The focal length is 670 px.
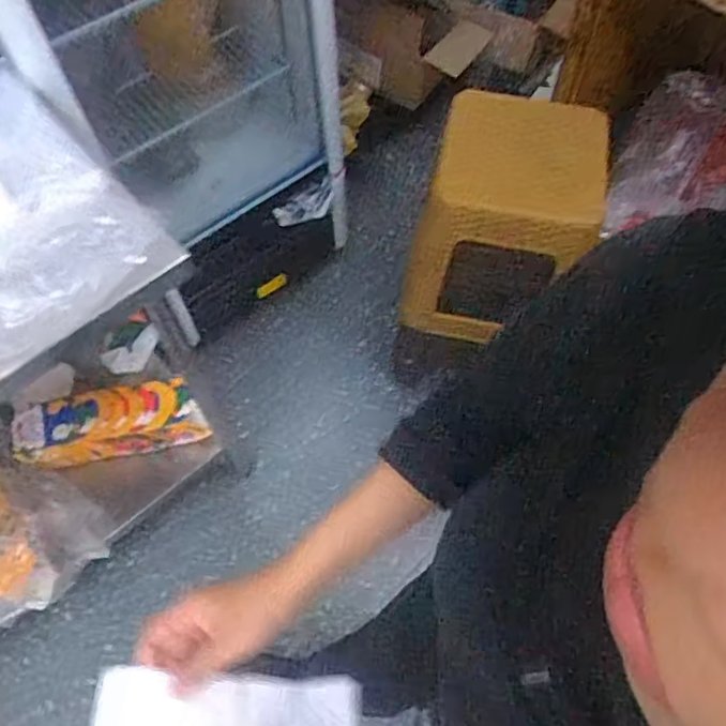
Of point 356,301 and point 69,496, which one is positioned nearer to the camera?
point 69,496

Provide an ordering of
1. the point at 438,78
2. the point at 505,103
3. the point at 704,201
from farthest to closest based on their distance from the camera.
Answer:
the point at 438,78 > the point at 704,201 > the point at 505,103

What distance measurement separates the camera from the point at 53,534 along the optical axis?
45.71 inches

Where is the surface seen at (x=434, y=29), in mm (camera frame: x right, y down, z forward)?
(165, -773, 1557)

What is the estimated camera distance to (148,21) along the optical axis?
1.130 m

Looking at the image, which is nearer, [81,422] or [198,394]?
[81,422]

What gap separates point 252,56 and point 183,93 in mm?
158

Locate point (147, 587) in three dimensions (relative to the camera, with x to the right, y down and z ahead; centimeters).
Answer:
(-45.3, 47.1, 141.2)

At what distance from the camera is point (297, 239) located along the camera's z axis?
151.9 cm

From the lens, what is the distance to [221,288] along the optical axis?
4.902 ft

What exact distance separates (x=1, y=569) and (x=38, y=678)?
0.323 m

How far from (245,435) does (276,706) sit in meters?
1.025

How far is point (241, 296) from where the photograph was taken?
60.63 inches

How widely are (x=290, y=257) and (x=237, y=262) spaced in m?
0.133

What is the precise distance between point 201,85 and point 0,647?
3.748 feet

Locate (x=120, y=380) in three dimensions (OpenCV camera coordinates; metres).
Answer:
(-0.513, 0.037, 1.420)

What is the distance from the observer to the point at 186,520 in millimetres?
1436

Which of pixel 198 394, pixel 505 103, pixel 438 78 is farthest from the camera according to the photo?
pixel 438 78

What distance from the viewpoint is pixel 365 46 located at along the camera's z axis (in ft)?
5.027

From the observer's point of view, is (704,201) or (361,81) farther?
(361,81)

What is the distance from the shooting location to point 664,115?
1283 millimetres

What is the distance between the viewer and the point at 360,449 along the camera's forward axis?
1.539 meters

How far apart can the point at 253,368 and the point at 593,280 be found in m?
0.778
